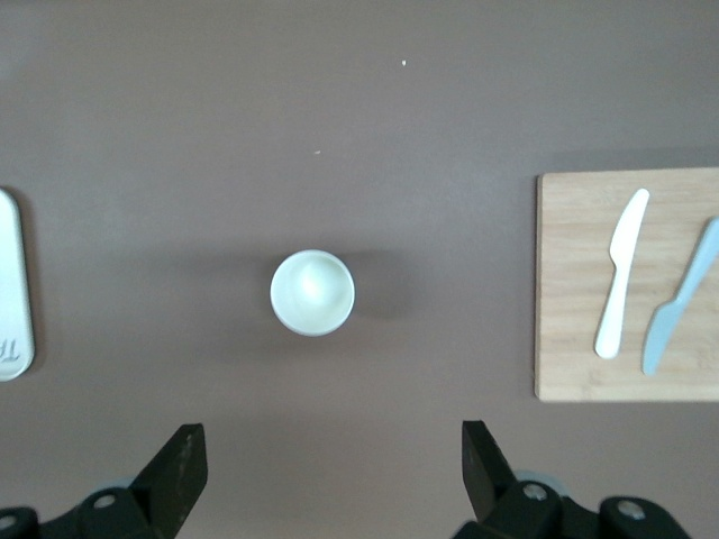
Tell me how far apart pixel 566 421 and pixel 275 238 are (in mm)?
371

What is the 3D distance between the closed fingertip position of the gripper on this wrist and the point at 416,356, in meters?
0.32

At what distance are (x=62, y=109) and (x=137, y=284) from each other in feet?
0.67

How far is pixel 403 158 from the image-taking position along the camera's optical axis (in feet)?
1.48

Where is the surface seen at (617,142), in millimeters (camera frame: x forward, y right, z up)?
(434, 257, 130)

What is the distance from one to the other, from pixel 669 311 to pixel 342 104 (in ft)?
1.29

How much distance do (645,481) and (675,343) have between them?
0.16 meters

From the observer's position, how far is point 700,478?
46.4cm

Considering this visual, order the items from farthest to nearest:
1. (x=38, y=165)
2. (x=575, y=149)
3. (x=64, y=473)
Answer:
(x=64, y=473)
(x=38, y=165)
(x=575, y=149)

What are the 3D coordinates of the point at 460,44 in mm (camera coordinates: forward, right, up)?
(434, 98, 228)

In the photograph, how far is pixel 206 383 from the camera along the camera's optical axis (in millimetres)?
489

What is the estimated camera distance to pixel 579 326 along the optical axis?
444 millimetres

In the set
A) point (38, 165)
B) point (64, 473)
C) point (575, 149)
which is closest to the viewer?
point (575, 149)

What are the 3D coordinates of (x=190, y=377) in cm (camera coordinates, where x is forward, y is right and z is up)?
(48.9, -19.4, -12.1)

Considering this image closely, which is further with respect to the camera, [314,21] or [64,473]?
[64,473]

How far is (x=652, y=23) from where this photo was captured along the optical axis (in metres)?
0.42

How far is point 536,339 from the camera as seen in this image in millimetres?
458

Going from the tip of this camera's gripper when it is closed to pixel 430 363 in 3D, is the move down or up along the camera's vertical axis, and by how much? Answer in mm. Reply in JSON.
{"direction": "down", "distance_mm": 40}

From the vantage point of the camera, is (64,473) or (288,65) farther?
(64,473)

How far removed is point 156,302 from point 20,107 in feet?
0.84

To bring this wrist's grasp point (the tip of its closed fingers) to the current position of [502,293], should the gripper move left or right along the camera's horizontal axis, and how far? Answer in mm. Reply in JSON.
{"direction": "right", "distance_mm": 159}

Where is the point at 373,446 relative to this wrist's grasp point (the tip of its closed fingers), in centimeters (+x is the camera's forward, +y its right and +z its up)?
(32.0, 2.3, -13.6)

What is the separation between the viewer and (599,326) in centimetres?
44.1

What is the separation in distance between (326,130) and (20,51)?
340mm

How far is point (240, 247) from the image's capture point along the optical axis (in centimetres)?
47.1

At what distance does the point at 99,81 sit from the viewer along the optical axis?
1.511 ft

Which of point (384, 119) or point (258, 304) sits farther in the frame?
point (258, 304)
